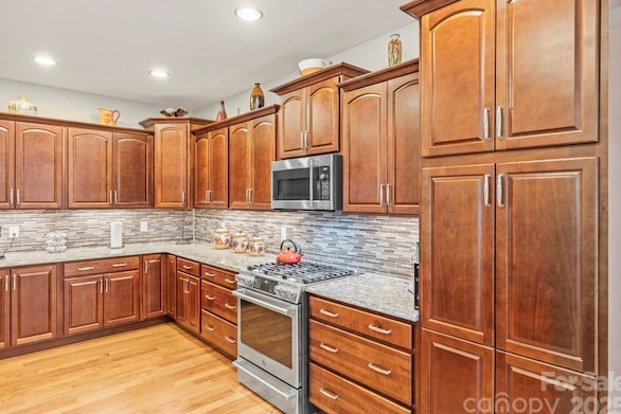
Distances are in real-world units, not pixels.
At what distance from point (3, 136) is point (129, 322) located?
2248 mm

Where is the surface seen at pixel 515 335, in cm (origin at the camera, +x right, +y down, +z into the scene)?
(84, 52, 155)

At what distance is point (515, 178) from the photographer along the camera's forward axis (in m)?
1.56

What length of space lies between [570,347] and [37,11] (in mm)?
3511

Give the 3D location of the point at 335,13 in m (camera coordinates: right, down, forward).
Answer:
(0.17, -1.30, 2.57)

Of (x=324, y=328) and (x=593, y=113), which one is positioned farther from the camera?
(x=324, y=328)

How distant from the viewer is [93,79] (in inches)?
156

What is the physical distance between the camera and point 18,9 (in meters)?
2.51

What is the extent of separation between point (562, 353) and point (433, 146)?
100 cm

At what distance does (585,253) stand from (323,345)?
153 centimetres

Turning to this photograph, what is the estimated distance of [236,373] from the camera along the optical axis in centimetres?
316

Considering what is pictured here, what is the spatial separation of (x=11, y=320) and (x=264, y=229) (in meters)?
2.44

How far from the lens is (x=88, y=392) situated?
112 inches

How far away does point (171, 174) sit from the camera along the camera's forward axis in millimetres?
4635

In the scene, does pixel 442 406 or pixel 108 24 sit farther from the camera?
pixel 108 24

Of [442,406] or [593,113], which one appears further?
[442,406]

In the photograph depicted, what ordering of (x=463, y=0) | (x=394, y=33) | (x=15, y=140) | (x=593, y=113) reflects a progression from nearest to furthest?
(x=593, y=113) → (x=463, y=0) → (x=394, y=33) → (x=15, y=140)

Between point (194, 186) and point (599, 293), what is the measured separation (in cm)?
417

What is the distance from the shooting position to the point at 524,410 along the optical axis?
1.54 metres

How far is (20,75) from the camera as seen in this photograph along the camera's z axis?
3846 millimetres

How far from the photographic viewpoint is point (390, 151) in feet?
8.00

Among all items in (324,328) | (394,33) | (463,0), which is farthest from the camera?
(394,33)

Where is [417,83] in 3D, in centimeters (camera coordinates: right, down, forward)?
(65, -75, 231)
